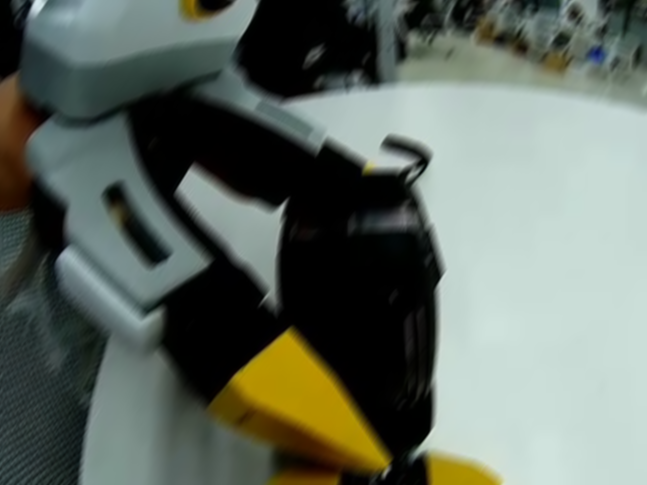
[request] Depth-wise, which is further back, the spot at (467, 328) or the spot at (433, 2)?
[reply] The spot at (433, 2).
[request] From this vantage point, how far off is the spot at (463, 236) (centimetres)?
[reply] Approx. 19.4 cm.
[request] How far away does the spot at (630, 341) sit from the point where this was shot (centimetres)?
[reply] Approx. 11.8 cm.
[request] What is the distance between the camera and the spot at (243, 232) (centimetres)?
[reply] Approx. 24.2 cm.
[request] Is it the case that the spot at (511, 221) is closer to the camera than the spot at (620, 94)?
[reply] Yes.
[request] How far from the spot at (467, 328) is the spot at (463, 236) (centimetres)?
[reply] Approx. 6.7 cm.
